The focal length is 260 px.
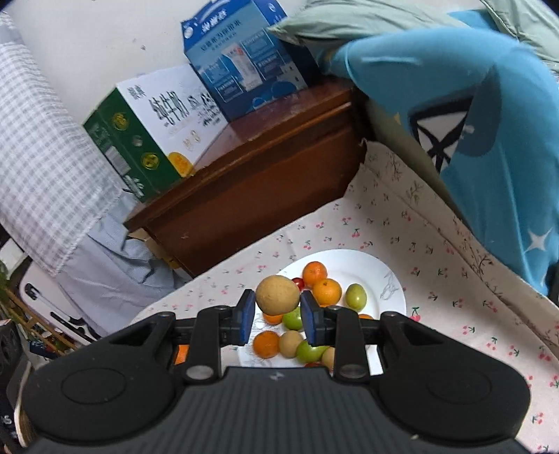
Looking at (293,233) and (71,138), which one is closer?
(293,233)

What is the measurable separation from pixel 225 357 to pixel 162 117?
0.395 m

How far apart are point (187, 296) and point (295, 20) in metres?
0.539

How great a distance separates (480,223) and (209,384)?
20.4 centimetres

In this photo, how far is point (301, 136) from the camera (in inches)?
14.66

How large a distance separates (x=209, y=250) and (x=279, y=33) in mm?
442

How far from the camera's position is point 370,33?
30.1 cm

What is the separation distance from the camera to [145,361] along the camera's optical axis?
0.183ft

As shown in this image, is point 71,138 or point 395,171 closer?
point 395,171

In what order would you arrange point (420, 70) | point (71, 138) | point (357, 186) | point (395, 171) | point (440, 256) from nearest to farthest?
point (420, 70)
point (440, 256)
point (395, 171)
point (357, 186)
point (71, 138)

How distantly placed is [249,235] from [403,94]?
36.6cm

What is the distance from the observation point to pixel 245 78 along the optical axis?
511 millimetres

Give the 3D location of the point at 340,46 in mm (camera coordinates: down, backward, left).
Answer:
(-323, -349, -109)

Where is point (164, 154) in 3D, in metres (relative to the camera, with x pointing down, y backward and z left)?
(-0.128, -0.370, 0.177)

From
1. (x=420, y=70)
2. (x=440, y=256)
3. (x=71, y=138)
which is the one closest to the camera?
(x=420, y=70)

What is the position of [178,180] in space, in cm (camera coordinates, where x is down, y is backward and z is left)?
(-8.9, -40.0, 16.1)

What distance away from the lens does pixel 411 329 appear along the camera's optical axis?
0.075 meters

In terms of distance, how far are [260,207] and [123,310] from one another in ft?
1.814

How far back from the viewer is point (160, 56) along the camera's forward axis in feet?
1.936

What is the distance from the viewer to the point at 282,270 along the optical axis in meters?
0.385

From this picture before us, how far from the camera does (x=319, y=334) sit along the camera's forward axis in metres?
0.095

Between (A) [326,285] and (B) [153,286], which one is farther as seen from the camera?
(B) [153,286]

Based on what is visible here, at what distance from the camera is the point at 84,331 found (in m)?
0.724
